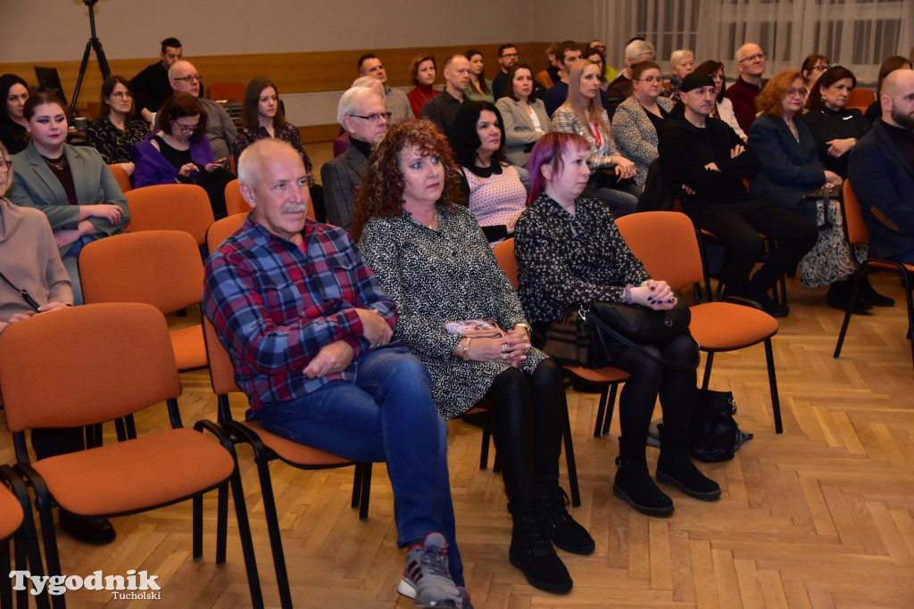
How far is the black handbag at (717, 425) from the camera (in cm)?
311.5
